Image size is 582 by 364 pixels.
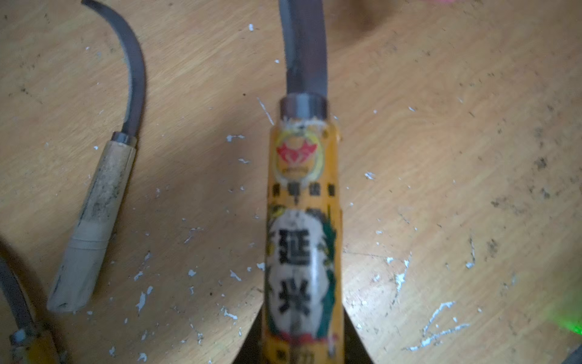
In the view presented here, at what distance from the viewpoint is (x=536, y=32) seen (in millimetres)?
204

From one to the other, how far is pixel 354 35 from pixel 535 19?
0.610 feet

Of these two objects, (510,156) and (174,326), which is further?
(510,156)

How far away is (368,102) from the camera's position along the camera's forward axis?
0.635 ft

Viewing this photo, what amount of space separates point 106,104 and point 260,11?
0.170m

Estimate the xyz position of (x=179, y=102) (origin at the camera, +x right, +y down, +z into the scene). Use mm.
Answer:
(-112, -73, 192)

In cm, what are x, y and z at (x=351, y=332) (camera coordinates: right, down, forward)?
(1.8, 4.6, 6.8)

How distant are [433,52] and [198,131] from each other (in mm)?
239

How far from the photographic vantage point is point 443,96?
0.195 meters

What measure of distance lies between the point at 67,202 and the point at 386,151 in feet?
0.948

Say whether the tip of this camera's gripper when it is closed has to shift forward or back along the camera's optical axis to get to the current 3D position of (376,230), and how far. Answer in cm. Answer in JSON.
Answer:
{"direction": "forward", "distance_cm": 8.3}

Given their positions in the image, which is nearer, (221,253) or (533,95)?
(221,253)

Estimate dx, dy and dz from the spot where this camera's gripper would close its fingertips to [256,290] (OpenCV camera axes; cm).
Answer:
(-3.5, 3.3, 7.6)

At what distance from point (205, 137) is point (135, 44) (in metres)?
0.115

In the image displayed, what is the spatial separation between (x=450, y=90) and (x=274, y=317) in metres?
0.240

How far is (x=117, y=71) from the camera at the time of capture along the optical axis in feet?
0.642

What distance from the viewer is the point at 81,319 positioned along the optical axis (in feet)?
0.551

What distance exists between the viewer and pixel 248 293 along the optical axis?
171 millimetres

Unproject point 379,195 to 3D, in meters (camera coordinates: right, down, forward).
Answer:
(0.073, 0.009, 0.183)

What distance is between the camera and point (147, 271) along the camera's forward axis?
0.173 meters

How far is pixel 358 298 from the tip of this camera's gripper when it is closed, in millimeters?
99

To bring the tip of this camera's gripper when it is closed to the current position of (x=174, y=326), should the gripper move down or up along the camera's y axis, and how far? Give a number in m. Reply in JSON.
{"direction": "down", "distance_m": 0.059}

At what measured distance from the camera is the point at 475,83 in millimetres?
197

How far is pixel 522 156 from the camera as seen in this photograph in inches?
7.39
